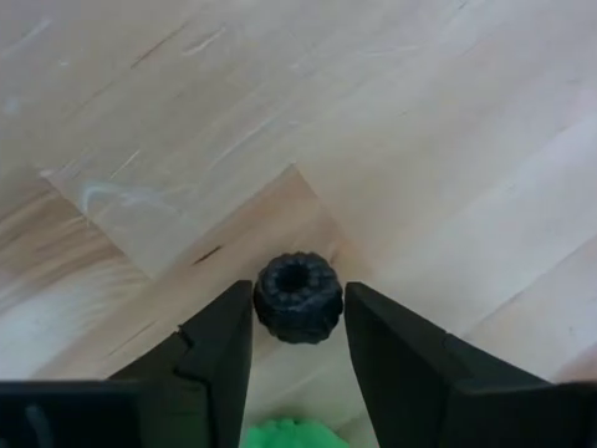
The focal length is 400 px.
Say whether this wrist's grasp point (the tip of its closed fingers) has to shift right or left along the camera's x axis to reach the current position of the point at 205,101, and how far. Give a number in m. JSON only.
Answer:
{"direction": "left", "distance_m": 0.023}

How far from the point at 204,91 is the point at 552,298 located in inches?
5.51

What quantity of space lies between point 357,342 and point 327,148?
0.166ft

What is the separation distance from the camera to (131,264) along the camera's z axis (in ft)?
0.339

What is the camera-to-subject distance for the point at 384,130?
0.113 meters

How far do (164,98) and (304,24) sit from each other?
0.038 m

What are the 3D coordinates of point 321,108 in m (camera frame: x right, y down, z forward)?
(0.006, -0.030, 0.106)

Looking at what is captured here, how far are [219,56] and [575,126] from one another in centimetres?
11.0

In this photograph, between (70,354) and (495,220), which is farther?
(495,220)

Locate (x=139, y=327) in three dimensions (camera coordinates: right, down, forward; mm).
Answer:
(-45, 29, 110)

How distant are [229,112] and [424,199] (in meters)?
0.063

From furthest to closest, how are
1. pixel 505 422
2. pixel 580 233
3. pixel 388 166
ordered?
1. pixel 580 233
2. pixel 388 166
3. pixel 505 422

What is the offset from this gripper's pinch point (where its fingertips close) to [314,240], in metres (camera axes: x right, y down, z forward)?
(0.004, -0.015, 0.007)

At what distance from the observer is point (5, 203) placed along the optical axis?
90mm

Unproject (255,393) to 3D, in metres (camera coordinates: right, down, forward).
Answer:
(-0.014, 0.055, 0.128)

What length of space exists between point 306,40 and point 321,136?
24 millimetres

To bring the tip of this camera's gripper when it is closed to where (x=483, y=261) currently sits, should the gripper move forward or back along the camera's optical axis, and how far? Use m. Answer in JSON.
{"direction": "forward", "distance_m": 0.028}

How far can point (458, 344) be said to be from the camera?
73 mm

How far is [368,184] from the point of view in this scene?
11.7 cm

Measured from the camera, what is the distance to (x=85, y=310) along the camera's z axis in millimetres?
104

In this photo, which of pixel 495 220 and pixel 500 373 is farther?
pixel 495 220

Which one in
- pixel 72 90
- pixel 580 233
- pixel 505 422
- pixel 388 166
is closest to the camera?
pixel 505 422

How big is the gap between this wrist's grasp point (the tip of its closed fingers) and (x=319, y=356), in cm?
3.2

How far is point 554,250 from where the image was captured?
0.145 meters

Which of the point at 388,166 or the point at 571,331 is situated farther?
the point at 571,331

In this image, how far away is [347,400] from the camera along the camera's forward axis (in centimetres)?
14.1

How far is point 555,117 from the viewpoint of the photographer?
128mm
